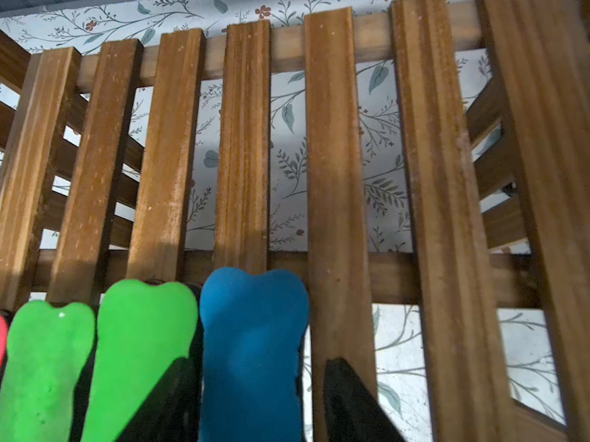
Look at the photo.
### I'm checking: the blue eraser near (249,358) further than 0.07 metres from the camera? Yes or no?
yes

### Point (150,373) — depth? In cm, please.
10.1 centimetres

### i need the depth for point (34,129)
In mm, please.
151 millimetres

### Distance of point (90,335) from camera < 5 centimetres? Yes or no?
no

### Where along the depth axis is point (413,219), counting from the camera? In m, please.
0.126 metres

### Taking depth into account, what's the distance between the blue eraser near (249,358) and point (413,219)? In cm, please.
7.9 centimetres

